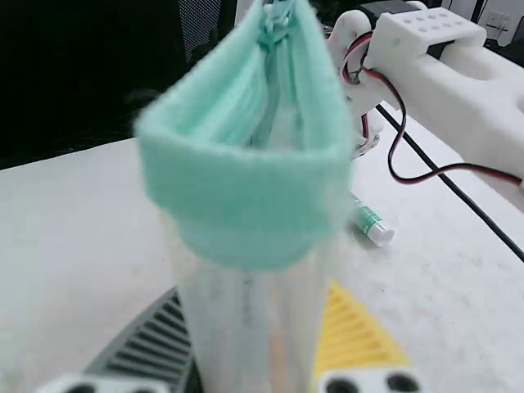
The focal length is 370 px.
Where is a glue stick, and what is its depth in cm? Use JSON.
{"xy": [366, 220], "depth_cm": 33.0}
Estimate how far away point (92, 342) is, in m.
0.258
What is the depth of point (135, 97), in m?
0.590
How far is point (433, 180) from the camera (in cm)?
40.1
